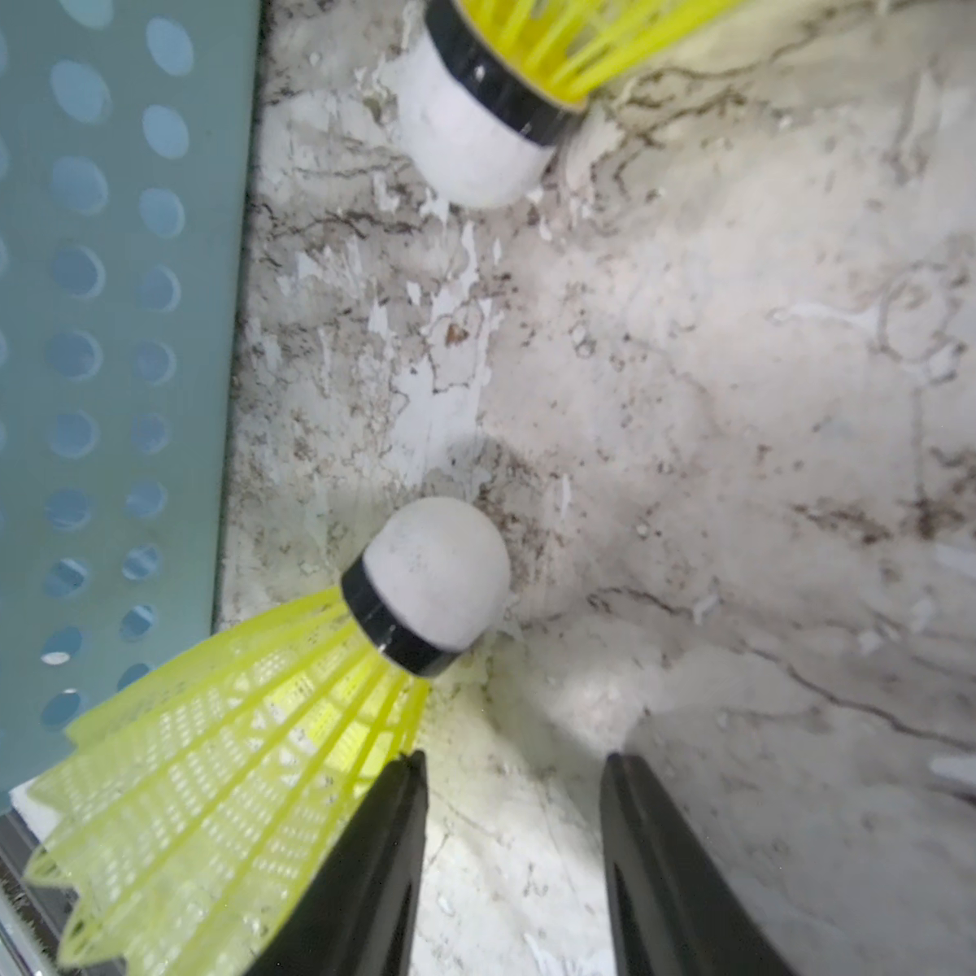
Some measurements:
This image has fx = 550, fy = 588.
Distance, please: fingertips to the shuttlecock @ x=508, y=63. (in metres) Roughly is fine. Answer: approximately 0.11 m
